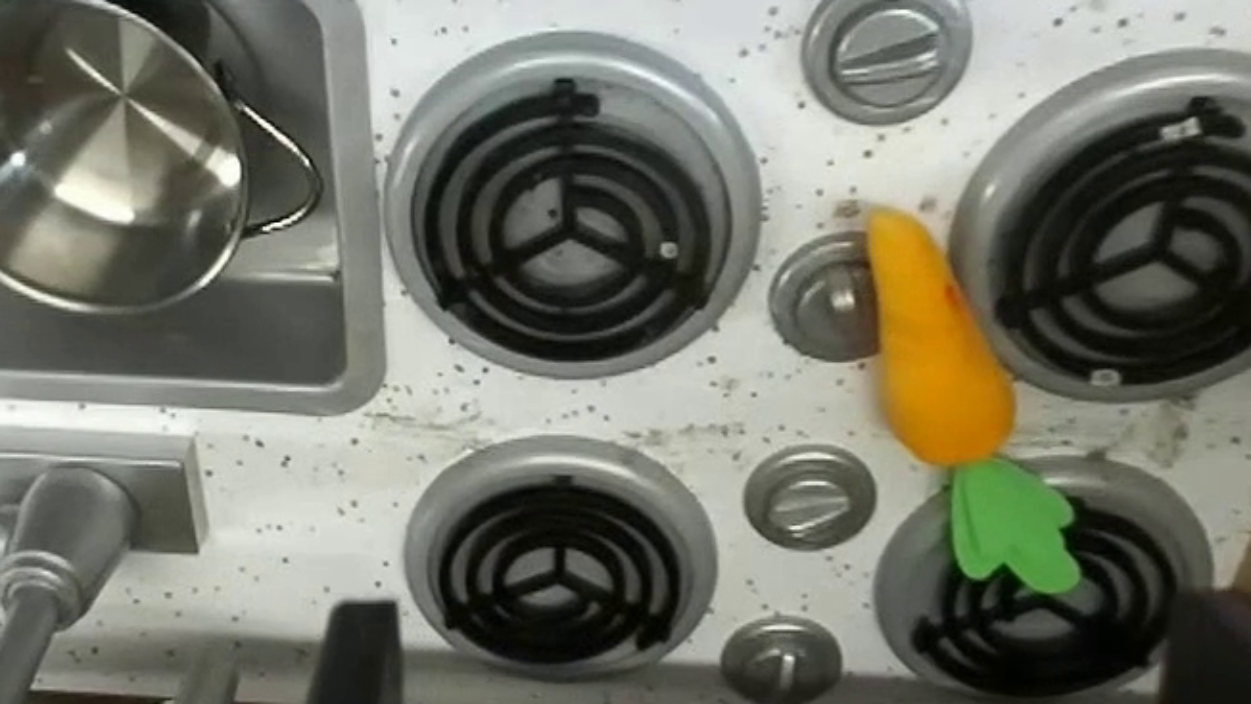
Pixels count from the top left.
| the burner at (557, 526) width, estimated | 0.130 m |
| distant one of the burner at (557, 526), the carrot | the burner |
| camera depth of the silver pot | 0.524 m |
